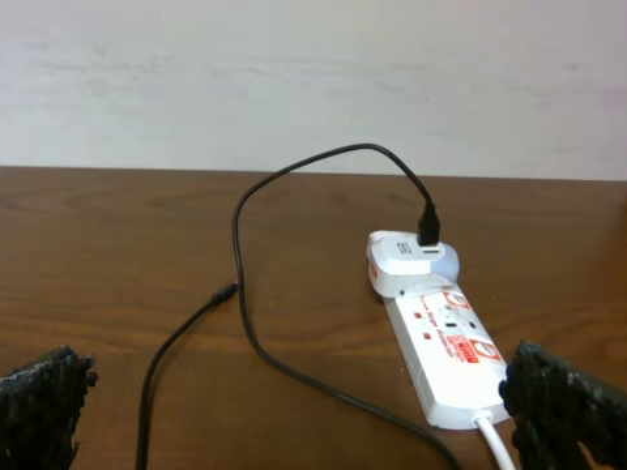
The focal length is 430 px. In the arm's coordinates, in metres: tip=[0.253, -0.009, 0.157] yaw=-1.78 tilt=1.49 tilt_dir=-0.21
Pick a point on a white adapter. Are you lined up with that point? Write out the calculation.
White adapter: at (451, 353)
Going straight down, the gripper lands: below the image
Gap right in the image ~ 0.113 m
Gap up in the image ~ 0.149 m
Image right, in the arm's axes = (cos(yaw), sin(yaw)) = (cos(-1.78), sin(-1.78)) = (-0.208, -0.978)
Image up, in the arm's axes = (-sin(yaw), cos(yaw)) = (0.978, -0.208)
Move = gap right * image right + gap up * image up = 0.113 * (-0.208, -0.978) + 0.149 * (0.978, -0.208) = (0.122, -0.142) m
Target = tip + move = (0.253, -0.009) + (0.122, -0.142) = (0.375, -0.151) m
Length of the move = sqrt(0.122**2 + (-0.142)**2) = 0.187 m
Lined up (within 0.02 m)? 0.187 >= 0.02, so no
